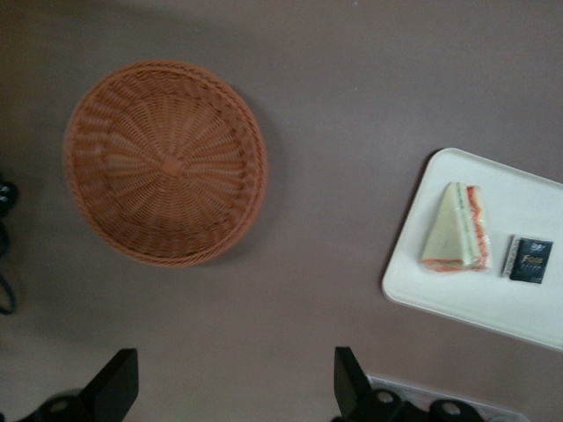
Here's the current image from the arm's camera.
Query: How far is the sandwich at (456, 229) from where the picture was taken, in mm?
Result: 504 mm.
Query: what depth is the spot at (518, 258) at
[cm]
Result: 54.7 cm.
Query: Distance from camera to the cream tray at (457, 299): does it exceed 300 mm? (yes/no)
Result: Yes.
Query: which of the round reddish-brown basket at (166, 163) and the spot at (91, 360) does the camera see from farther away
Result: The spot at (91, 360).
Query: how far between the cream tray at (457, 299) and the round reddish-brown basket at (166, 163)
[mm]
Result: 530 mm.
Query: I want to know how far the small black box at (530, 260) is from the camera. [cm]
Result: 54.3 cm.
